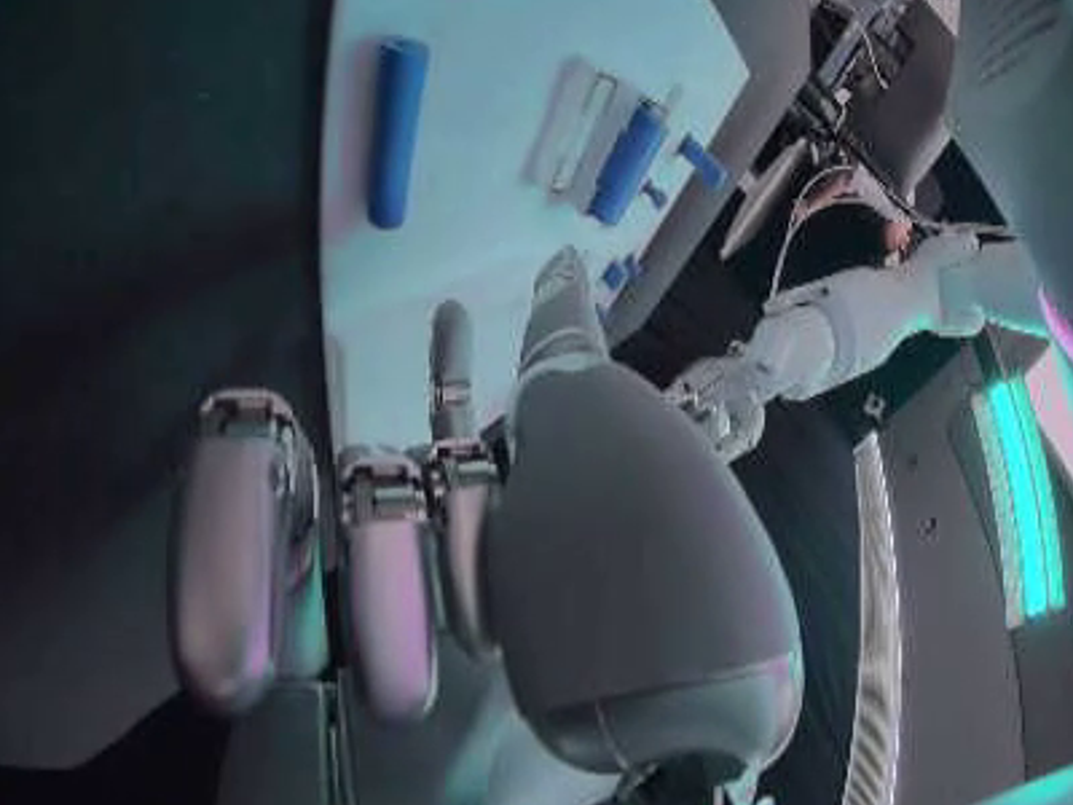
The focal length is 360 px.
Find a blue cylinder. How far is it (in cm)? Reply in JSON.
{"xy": [403, 63], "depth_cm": 7.7}
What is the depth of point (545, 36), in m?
0.116
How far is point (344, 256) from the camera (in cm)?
12.6
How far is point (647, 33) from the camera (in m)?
0.147
